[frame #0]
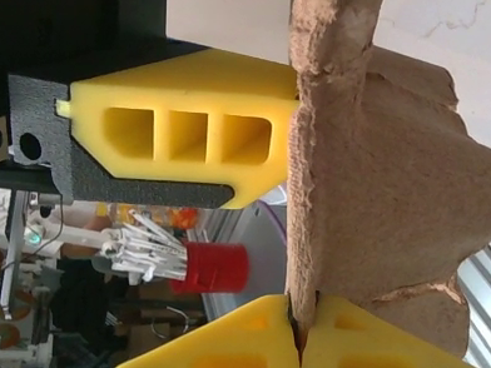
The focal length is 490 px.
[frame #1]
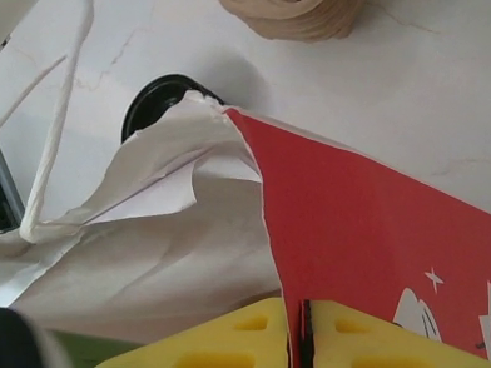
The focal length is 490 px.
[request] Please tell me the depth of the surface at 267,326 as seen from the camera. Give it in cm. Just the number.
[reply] 8.0
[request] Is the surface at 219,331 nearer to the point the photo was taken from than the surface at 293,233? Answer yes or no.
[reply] yes
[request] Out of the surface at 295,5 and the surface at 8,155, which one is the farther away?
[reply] surface at 8,155
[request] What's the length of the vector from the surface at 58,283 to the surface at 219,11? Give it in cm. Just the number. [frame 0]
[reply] 262.5
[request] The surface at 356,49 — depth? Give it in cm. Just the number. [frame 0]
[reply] 7.1
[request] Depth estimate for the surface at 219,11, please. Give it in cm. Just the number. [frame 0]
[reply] 71.3
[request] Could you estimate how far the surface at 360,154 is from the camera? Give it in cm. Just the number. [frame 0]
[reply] 8.1
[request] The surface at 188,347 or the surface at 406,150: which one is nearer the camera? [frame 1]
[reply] surface at 188,347
